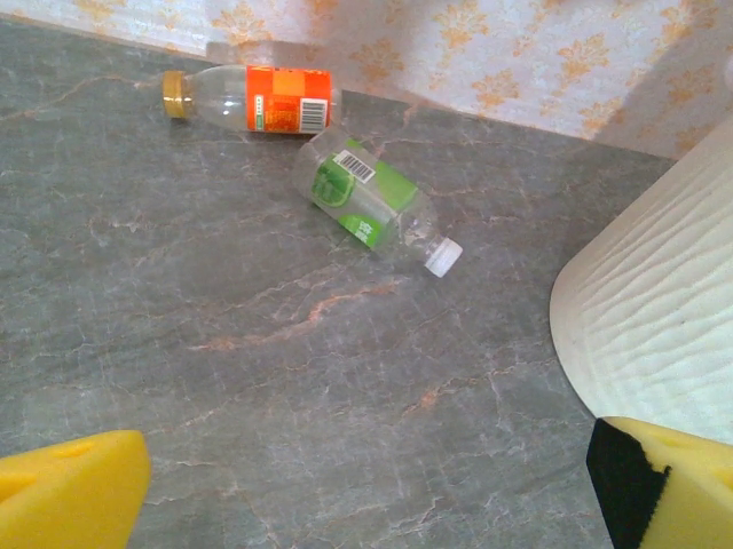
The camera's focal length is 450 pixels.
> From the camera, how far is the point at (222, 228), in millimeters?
382 millimeters
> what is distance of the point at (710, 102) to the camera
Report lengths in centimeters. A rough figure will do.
53 centimeters
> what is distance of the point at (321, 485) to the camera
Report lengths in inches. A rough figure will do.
12 inches
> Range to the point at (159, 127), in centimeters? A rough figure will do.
42 centimeters
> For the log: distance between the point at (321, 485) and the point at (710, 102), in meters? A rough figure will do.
0.61 meters
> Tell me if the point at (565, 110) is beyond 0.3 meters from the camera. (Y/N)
Y
